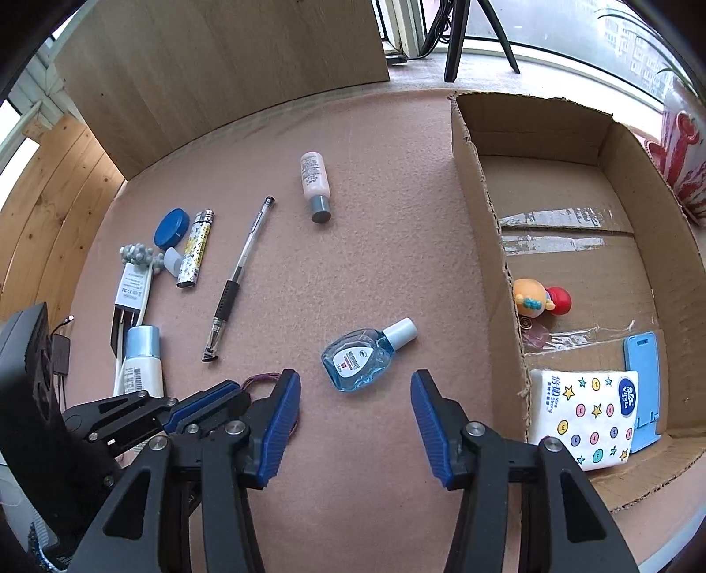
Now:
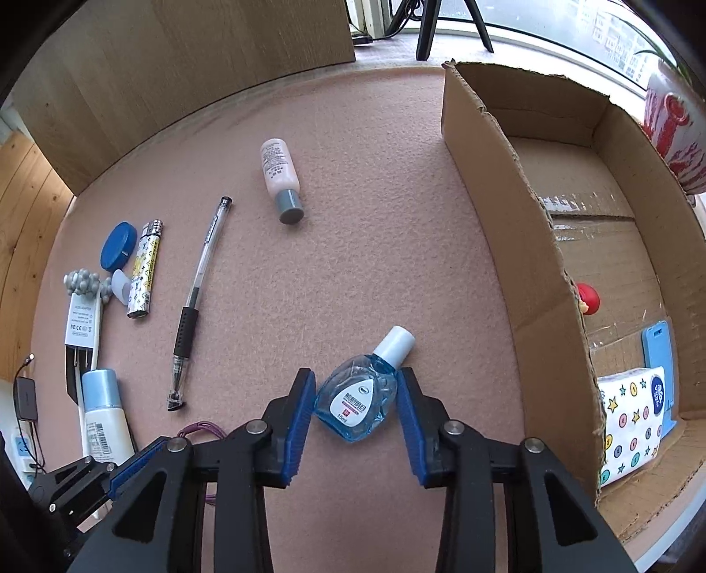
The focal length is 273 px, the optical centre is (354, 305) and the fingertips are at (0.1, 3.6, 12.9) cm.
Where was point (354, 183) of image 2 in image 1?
[374, 193]
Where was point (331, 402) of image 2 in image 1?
[335, 355]
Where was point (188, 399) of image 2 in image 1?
[221, 353]
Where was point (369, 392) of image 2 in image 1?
[366, 356]
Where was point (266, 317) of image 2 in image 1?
[293, 293]
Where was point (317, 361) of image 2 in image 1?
[327, 329]
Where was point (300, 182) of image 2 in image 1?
[331, 190]
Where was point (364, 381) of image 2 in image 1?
[365, 347]
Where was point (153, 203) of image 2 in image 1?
[205, 195]
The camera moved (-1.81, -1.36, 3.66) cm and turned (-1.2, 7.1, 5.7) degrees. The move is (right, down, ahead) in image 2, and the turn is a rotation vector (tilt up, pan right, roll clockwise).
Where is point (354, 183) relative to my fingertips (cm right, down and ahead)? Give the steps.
Same point in image 1: (374, 193)
Lens distortion: small
Corrected for the turn = (374, 193) rotated by (1.2, -7.1, -5.7) degrees = (329, 186)
Parallax in x = 329 - 354 = -25 px
Pixels from centre = 329 - 354 = -25 px
Depth = (focal length * move right - pixels from centre * move ahead) / parallax = (273 * (-1.81) - (-25) * 3.66) / (-25) = (-494.13 - (-91.5)) / (-25) = -402.63 / (-25) = 16.1 cm
Right of the camera ~ 0.0 cm
Down from the camera ~ -7.8 cm
Offset = (right, down, depth) - fingertips = (0.0, -7.8, 16.1) - (0.1, 3.6, 12.9) = (-0.1, -11.4, 3.2) cm
Would the fingertips close on that exact spot? no
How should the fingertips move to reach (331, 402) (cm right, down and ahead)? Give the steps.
Same point in image 1: (335, 355)
Lens distortion: too large to triangulate
Depth by eye ~ 11.0 cm
Right of the camera ~ -1.0 cm
Down from the camera ~ 4.1 cm
Offset = (right, down, depth) - fingertips = (-1.0, 4.1, 11.0) - (0.1, 3.6, 12.9) = (-1.1, 0.5, -1.9) cm
Would the fingertips close on that exact spot? yes
